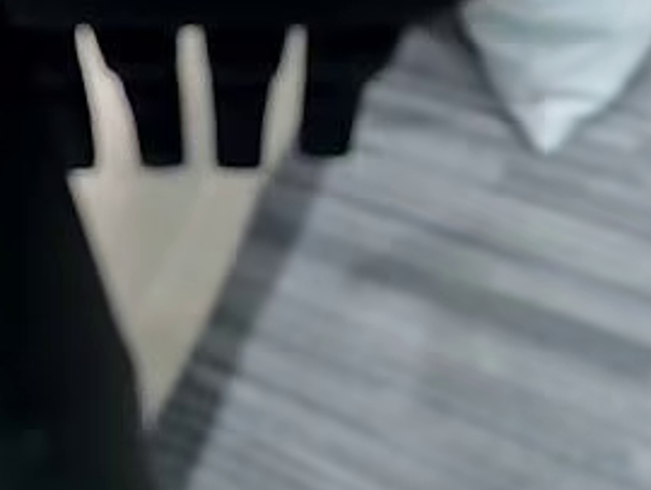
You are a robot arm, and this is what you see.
Input: Need to know if the spot at pixel 249,78 is further from the camera than the spot at pixel 579,302.
Output: no
Input: Which has the larger distance to the camera, the spot at pixel 490,261 or the spot at pixel 261,141?
Output: spot at pixel 490,261
Input: Could you estimate how far the spot at pixel 225,312 is from the camera, in cm? Leave out the unit.
Output: 65.9
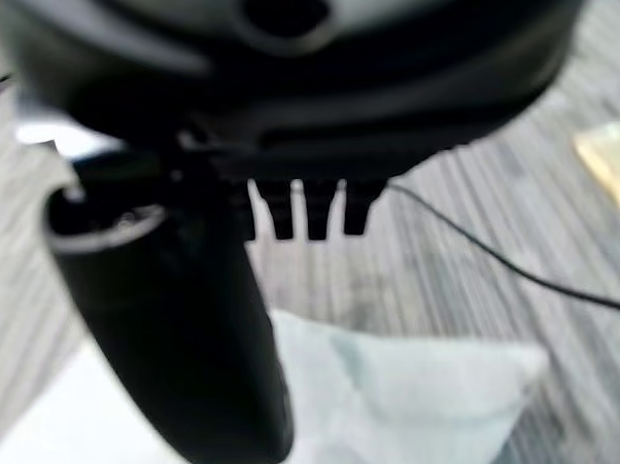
Input: Need to know if the spot at pixel 422,263 is further from the camera than the spot at pixel 167,28.
Output: yes
Input: Which has the larger distance to the camera, the spot at pixel 522,365 or the spot at pixel 286,176?
Output: spot at pixel 522,365
Input: Could you estimate how far the spot at pixel 155,384 is from the camera, in cm? Leave out the unit.
Output: 7.8
